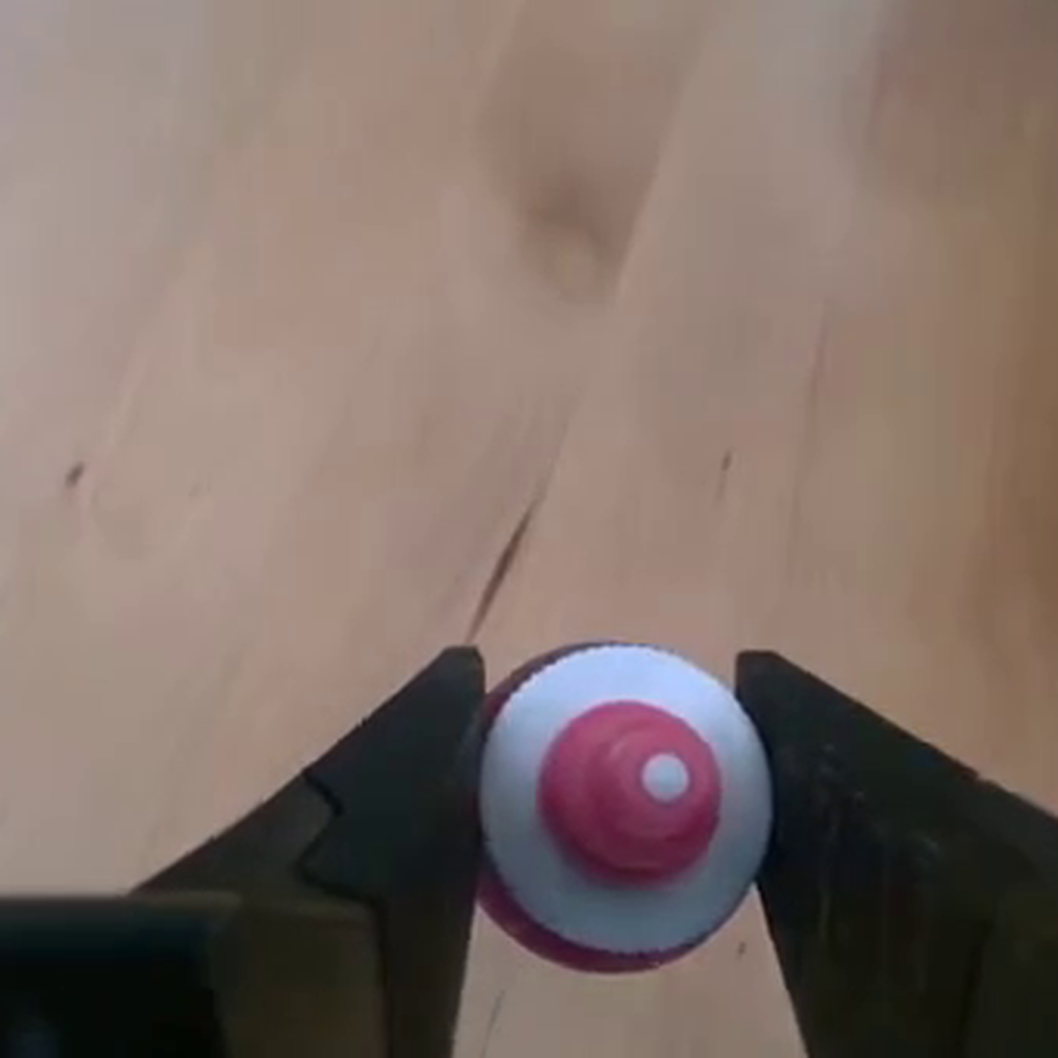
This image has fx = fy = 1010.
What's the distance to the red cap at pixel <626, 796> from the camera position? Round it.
8 centimetres
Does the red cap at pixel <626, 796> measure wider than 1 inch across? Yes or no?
no
